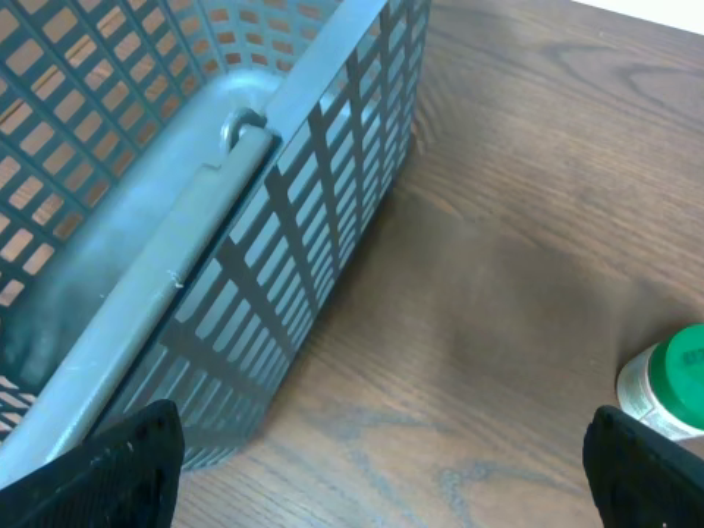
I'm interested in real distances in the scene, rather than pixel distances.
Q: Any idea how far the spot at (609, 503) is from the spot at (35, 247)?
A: 45.6 cm.
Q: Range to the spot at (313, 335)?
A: 41.0 cm.
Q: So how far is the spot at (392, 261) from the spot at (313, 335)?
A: 9.6 cm.
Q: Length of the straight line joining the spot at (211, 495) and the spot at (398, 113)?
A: 31.3 cm.
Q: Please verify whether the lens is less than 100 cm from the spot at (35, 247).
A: Yes.
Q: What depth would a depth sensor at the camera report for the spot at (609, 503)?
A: 8.3 cm.
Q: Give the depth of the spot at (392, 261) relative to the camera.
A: 43.2 cm.
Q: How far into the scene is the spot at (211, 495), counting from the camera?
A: 36.6 cm.
